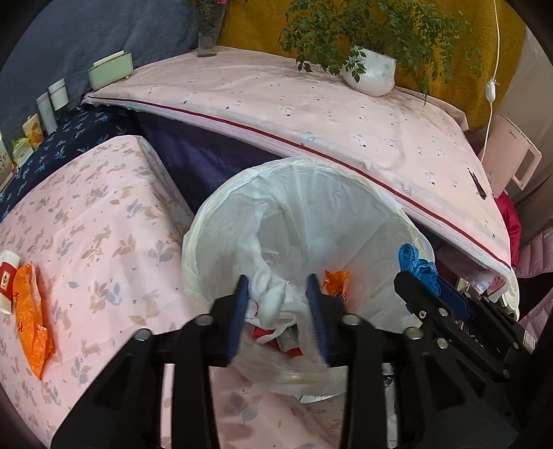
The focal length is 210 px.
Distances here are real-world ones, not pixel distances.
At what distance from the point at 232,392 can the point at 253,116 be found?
1.086 feet

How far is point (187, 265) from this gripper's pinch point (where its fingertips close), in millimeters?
82

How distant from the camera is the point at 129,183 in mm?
231

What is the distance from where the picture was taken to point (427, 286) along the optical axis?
118mm

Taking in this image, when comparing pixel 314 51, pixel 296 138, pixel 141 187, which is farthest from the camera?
pixel 314 51

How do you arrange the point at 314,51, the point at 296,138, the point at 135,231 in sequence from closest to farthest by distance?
the point at 135,231, the point at 296,138, the point at 314,51

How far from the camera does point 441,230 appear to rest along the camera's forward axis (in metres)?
0.224

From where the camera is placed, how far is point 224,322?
7.9cm

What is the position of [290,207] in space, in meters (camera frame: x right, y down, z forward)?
(0.019, -0.024, 0.311)

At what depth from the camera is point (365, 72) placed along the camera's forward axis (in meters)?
0.422

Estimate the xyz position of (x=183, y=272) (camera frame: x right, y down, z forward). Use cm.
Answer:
(-7.7, 4.0, 16.0)

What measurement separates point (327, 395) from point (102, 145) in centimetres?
51.2

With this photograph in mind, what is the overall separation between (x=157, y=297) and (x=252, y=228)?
16.8 cm

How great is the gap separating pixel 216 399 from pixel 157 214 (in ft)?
0.646

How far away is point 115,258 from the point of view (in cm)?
17.2

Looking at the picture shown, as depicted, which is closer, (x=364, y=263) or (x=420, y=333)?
(x=420, y=333)

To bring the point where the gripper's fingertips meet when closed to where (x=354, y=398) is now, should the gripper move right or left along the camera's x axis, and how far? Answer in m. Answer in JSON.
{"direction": "right", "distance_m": 0.021}

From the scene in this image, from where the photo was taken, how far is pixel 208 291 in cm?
16.6

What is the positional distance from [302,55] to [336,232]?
46.1 centimetres

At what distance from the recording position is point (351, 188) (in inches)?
10.58

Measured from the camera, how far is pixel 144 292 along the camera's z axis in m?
0.156

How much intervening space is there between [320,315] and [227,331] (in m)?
0.039

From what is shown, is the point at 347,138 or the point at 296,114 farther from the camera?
the point at 296,114

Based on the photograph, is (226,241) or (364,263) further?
(364,263)

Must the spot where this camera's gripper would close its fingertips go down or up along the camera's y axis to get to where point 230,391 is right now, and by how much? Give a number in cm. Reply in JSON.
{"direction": "down", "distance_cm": 9.0}

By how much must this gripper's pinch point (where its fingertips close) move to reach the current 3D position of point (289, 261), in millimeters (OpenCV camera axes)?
(23, 38, 276)

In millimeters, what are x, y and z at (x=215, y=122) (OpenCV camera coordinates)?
(-99, -164, 306)
